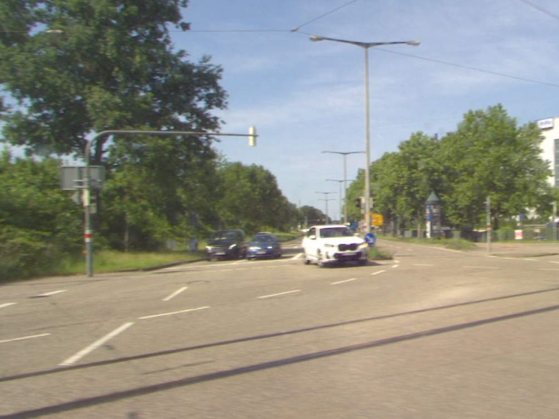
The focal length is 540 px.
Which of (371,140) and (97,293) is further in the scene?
(371,140)

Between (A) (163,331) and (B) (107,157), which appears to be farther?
(B) (107,157)

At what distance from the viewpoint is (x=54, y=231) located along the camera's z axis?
97.4ft

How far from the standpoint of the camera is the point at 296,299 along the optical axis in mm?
11592

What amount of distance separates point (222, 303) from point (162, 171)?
2467 centimetres

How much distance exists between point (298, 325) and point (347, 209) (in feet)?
175

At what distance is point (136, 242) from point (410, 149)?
110 feet

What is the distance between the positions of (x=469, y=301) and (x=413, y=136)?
58039 millimetres

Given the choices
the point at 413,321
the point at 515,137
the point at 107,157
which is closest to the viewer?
the point at 413,321

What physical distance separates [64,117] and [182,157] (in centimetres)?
803

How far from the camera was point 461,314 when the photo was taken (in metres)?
8.67

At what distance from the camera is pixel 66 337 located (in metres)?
8.57

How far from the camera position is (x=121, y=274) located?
2324 centimetres

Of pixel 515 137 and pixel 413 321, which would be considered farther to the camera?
pixel 515 137

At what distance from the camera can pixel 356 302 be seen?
1089 centimetres

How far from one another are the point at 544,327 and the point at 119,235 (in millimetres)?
40162

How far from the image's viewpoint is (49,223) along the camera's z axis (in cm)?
2977

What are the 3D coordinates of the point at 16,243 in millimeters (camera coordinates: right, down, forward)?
(-10106, 1320, 23633)

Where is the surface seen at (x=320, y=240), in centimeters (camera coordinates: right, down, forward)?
(168, 119, 2189)

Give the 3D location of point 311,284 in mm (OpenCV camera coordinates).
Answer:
(891, 1955, 14774)

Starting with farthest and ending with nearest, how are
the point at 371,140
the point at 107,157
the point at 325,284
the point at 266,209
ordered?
the point at 266,209 > the point at 107,157 > the point at 371,140 > the point at 325,284

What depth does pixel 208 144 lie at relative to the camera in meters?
43.8

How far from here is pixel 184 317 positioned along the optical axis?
32.5 ft
